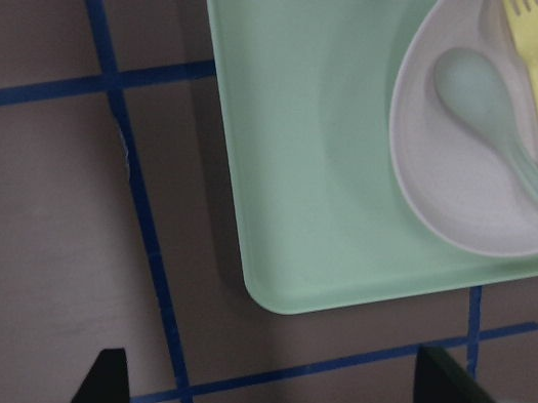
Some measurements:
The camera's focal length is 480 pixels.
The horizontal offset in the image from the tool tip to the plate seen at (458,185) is 0.142 metres to the right.
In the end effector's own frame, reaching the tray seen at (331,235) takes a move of 0.052 metres to the right, 0.007 metres up and 0.188 metres forward.
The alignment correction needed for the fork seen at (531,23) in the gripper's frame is 0.168 metres to the right and 0.144 metres up.
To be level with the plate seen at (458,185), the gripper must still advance 0.196 metres.
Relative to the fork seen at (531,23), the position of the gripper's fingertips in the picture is lower.
